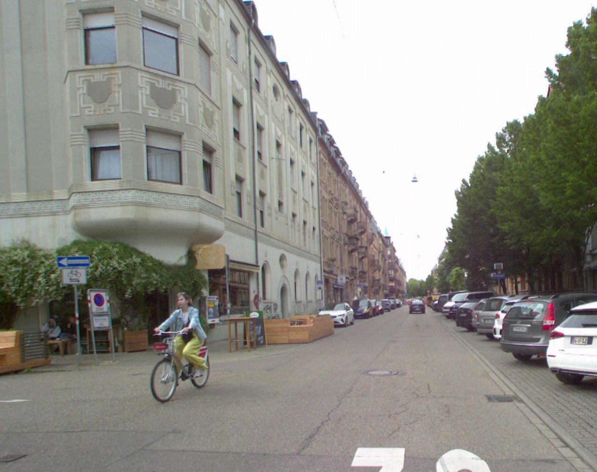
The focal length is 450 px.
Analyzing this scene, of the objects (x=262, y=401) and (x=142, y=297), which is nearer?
(x=262, y=401)

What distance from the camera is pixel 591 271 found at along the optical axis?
28.1 metres

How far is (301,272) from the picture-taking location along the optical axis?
32222 millimetres

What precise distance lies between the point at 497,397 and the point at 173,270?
12.8m

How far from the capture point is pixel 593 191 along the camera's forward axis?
44.6 feet

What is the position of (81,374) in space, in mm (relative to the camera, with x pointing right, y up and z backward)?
(-5142, -3389, -11884)

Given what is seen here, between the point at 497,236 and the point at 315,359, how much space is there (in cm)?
2200

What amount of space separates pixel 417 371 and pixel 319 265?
95.5ft

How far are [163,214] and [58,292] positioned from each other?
393cm

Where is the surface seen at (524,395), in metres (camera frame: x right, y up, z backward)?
(3.56, -2.45, -6.37)

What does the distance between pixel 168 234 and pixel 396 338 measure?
9.09 m

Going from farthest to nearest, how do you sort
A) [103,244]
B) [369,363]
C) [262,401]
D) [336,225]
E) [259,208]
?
[336,225], [259,208], [103,244], [369,363], [262,401]

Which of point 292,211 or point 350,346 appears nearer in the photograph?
point 350,346

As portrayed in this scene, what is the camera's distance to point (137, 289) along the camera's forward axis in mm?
15089

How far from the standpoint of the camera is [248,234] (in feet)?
75.9

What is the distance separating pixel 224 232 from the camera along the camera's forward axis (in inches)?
805

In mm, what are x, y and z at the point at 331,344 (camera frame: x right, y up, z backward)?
(1242, -3819, -15997)

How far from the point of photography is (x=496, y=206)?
24.8m

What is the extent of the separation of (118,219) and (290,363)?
26.0 ft

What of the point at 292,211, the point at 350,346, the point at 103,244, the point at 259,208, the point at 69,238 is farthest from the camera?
the point at 292,211

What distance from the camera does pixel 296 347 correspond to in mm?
15082

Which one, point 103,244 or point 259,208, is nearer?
point 103,244

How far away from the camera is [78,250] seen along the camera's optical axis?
51.8 feet
